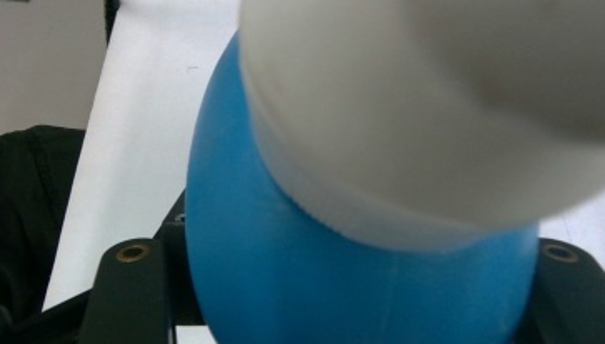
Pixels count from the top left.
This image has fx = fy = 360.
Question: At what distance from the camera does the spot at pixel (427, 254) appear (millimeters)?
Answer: 63 mm

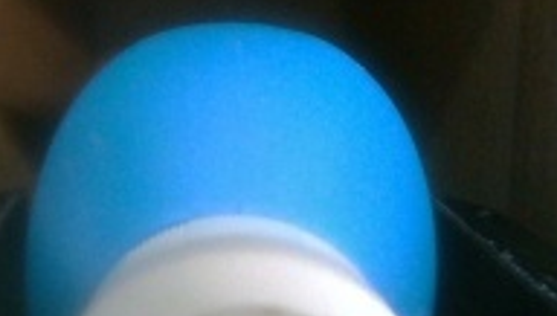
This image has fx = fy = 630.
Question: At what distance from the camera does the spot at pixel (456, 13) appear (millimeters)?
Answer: 135 mm

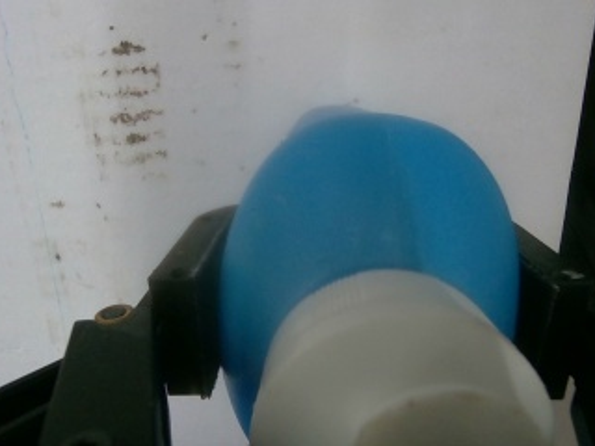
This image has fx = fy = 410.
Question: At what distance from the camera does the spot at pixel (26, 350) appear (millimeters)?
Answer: 256 mm

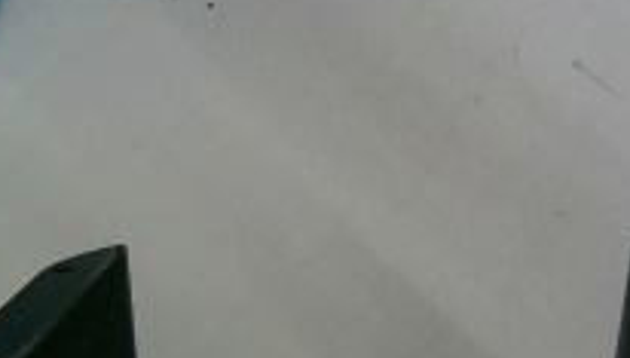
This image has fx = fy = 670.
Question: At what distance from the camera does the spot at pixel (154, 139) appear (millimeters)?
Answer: 209 mm

